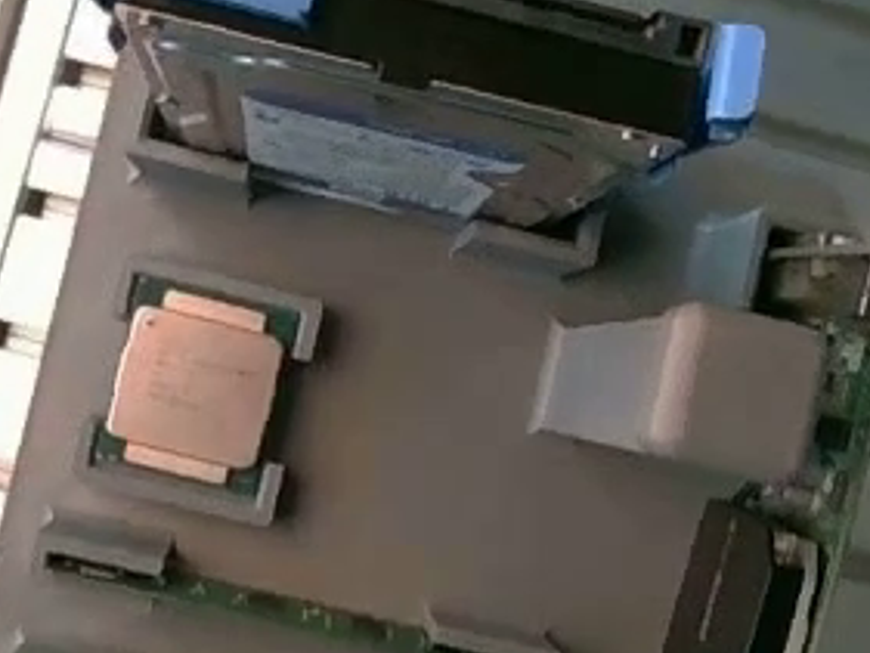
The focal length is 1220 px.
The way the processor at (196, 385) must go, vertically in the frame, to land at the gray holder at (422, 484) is down.
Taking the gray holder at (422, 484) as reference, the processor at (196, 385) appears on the left side in the photo.
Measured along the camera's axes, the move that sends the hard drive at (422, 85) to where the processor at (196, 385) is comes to 5.2 centimetres to the left, 5.9 centimetres down and 13.0 centimetres forward.
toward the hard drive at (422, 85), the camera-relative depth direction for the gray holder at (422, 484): closer
